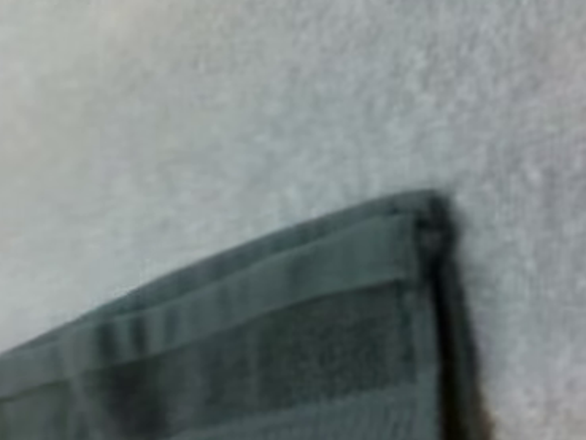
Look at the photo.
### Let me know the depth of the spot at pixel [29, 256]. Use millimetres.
417 mm.

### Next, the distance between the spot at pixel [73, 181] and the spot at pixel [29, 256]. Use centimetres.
Approximately 4.9 cm.

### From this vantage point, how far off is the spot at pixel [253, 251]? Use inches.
Roughly 11.8 in from the viewpoint.

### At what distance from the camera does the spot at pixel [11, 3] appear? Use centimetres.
41.5 cm, roughly.

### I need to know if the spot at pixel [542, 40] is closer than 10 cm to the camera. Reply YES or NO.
NO.

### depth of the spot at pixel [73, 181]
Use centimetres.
The spot at pixel [73, 181] sits about 38.9 cm away.

